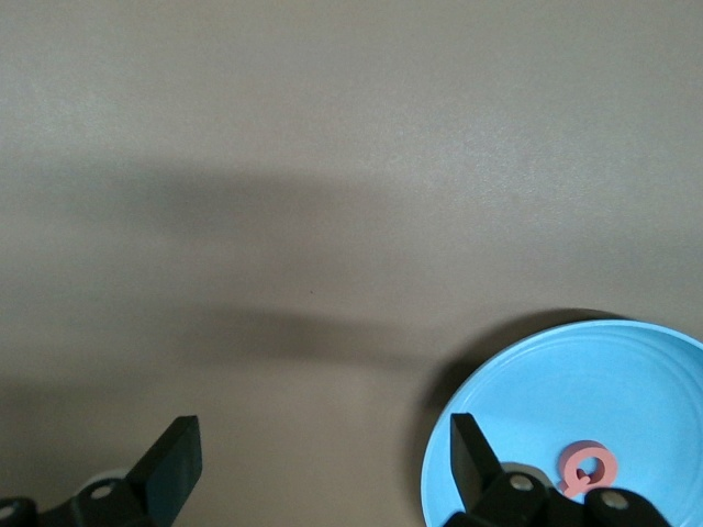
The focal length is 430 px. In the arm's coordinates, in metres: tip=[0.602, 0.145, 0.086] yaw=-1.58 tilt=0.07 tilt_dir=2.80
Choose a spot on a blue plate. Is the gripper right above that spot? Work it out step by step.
Blue plate: at (613, 383)
Where the gripper would land: (337, 339)
Offset right in the image ~ 0.164 m
Offset up in the image ~ -0.028 m
Image right, in the arm's axes = (cos(yaw), sin(yaw)) = (cos(-1.58), sin(-1.58)) = (-0.009, -1.000)
Image up, in the arm's axes = (-sin(yaw), cos(yaw)) = (1.000, -0.009)
Move = offset right * image right + offset up * image up = 0.164 * (-0.009, -1.000) + (-0.028) * (1.000, -0.009) = (-0.029, -0.164) m
Target = tip + move = (0.602, 0.145) + (-0.029, -0.164) = (0.573, -0.019) m
Length of the move = sqrt((-0.029)**2 + (-0.164)**2) = 0.167 m
Lined up (within 0.02 m)? 0.167 >= 0.02, so no
